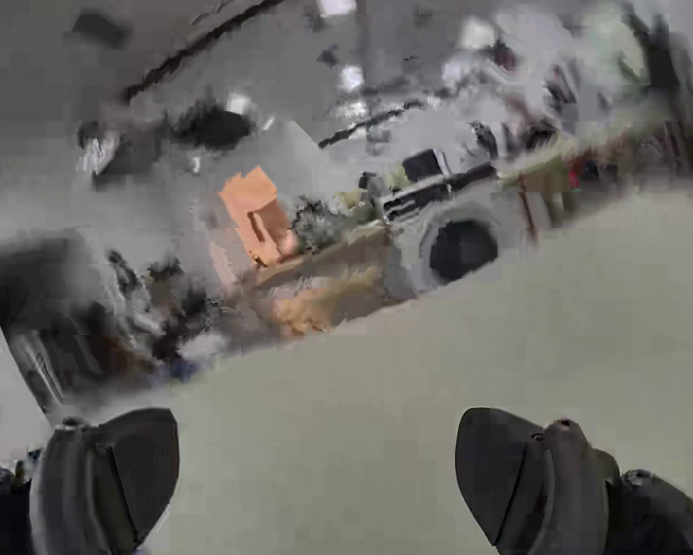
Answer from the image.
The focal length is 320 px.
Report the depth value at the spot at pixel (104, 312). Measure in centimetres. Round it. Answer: Depth: 364 centimetres.
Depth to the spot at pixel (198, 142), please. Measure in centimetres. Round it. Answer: Roughly 512 centimetres.
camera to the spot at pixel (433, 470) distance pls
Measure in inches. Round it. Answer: Looks like 14 inches.
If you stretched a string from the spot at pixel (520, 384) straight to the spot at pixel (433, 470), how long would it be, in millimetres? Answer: About 196 millimetres.
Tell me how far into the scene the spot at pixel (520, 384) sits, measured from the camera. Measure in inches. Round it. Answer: The depth is 17 inches.
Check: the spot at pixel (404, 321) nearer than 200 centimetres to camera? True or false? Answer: True.
